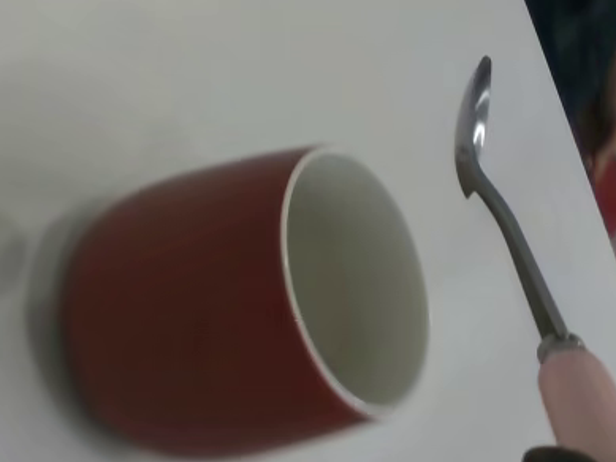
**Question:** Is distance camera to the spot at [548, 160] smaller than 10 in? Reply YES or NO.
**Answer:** NO

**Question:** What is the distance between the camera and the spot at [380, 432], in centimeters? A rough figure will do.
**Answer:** 44

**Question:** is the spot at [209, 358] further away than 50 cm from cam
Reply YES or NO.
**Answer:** NO

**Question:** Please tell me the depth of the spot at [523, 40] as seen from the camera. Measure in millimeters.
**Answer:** 749

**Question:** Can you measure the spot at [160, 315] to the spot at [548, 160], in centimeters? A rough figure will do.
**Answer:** 52

